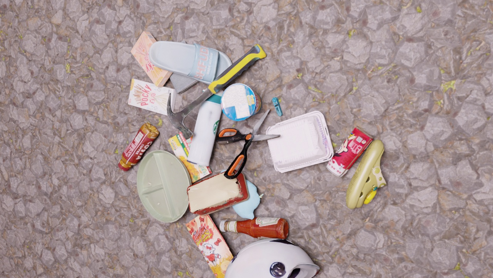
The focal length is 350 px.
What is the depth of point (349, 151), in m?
0.89
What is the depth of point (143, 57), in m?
1.06
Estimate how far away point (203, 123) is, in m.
0.99
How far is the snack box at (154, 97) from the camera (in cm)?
111.6
